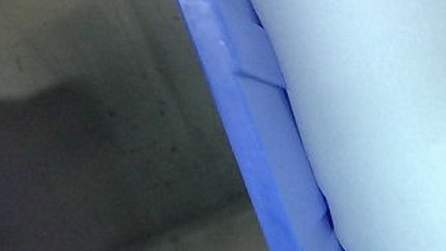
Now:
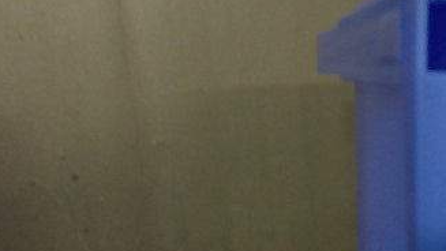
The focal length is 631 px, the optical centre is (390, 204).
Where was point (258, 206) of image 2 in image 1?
hidden
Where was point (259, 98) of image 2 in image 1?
hidden
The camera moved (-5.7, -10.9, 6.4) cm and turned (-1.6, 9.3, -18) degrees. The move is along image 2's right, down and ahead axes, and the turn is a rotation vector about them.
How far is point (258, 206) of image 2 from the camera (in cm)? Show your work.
Same point in image 1: hidden, so can't triangulate
Depth by eye ≈ 29.6 cm
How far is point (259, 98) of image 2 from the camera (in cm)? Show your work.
Same point in image 1: hidden, so can't triangulate
Depth by eye ≈ 28.5 cm
